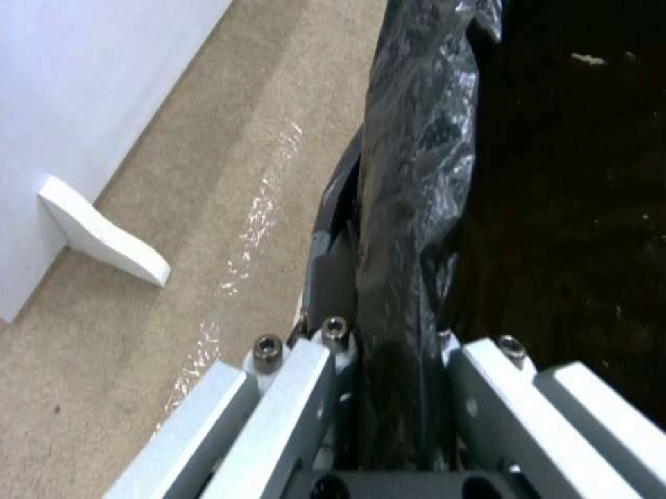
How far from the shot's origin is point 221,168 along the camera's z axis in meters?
0.589

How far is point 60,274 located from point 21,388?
11.6 cm

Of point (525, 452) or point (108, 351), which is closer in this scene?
point (525, 452)

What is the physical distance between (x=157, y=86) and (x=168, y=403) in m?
0.388

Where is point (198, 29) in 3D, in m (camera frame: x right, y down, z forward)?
(-0.255, -0.315, 0.643)

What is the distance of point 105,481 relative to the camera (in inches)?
15.70

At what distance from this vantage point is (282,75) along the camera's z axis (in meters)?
0.703

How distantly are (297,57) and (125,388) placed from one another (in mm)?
569

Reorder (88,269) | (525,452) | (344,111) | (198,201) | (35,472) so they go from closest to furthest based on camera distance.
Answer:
1. (525,452)
2. (35,472)
3. (88,269)
4. (198,201)
5. (344,111)

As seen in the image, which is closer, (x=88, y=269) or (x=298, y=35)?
(x=88, y=269)

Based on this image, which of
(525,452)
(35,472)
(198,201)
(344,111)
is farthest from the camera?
(344,111)

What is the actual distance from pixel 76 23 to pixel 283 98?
1.155ft

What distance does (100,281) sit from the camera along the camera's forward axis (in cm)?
48.0

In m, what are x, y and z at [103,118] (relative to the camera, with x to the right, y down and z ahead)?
(-0.321, -0.138, 0.472)

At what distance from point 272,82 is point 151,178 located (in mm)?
278

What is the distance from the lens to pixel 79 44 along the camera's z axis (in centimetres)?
40.6

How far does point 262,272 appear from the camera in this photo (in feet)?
1.759

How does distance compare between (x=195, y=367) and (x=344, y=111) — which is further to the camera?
(x=344, y=111)

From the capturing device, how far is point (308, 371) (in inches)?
3.14

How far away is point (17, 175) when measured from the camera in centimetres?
37.5

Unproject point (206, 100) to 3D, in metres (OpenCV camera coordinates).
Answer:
(-0.237, -0.211, 0.635)

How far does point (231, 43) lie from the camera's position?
0.704m

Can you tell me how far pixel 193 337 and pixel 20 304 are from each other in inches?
8.24
